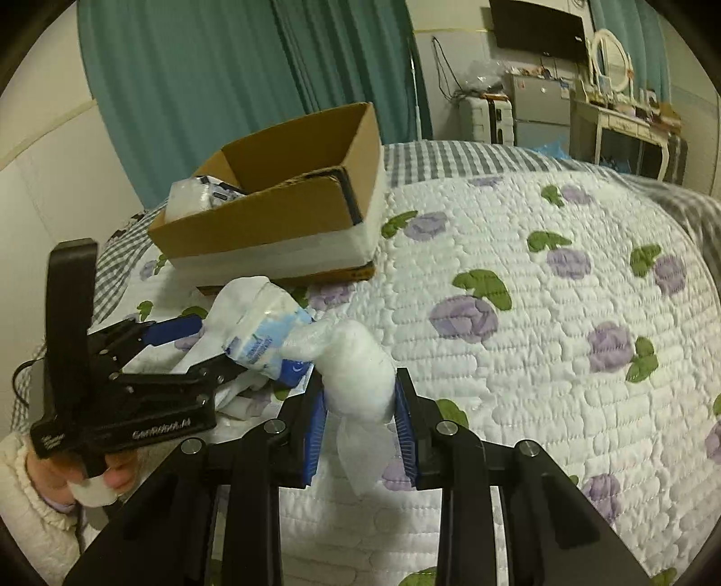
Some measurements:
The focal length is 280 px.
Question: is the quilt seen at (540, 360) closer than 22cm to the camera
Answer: yes

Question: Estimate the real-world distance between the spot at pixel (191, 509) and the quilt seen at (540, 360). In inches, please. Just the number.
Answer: 7.7

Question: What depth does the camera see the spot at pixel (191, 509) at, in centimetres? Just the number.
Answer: 4.2

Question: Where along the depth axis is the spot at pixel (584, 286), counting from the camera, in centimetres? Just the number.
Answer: 17.2

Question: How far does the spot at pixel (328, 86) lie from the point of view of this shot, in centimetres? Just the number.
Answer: 160.3

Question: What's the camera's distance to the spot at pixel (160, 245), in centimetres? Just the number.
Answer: 22.4

